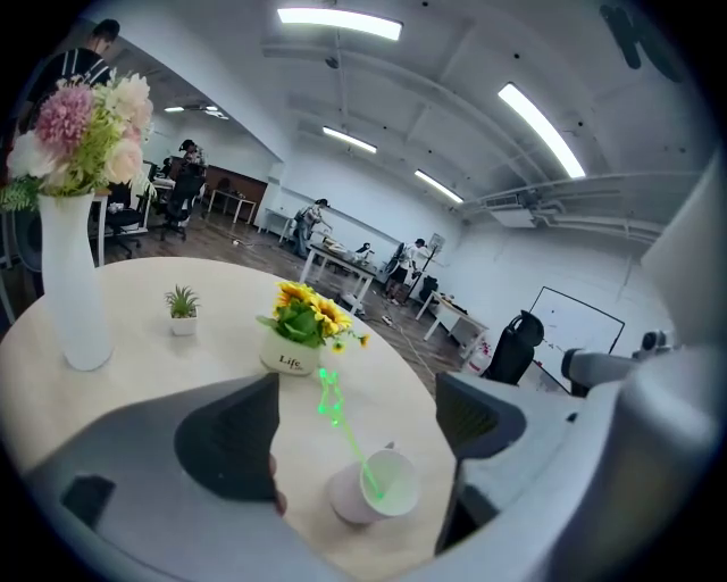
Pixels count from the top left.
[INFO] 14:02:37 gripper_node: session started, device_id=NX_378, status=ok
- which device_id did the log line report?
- The log reports device_id NX_378.
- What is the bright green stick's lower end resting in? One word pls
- Cup
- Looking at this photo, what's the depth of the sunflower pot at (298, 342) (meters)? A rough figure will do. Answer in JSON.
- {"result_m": 0.3}
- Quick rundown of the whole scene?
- A gripper is reaching over a round light-wood table that holds a mug, potted plants and a tall vase of flowers. Behind it is a large workspace with desks, office chairs, a whiteboard and several people. Long ceiling lights run overhead.
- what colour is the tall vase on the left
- The tall vase is white.
